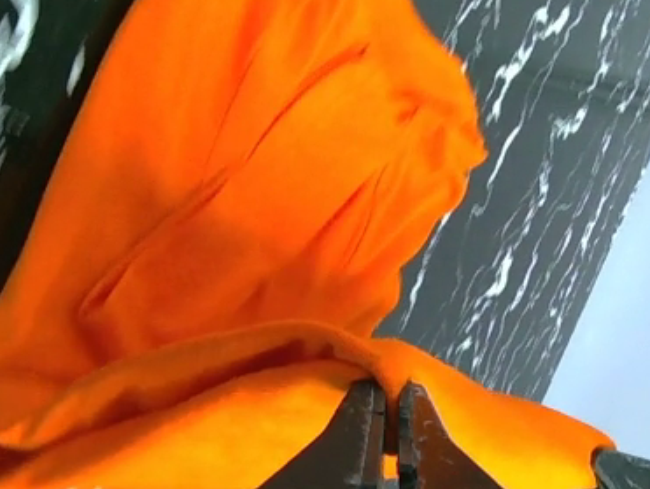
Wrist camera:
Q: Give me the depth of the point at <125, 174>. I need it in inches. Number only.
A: 9.5
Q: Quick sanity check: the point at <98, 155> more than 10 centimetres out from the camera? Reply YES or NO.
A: YES.
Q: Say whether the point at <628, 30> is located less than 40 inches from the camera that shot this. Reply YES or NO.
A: YES.
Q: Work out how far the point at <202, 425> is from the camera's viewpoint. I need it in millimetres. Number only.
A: 171
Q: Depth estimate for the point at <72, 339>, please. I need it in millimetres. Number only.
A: 238
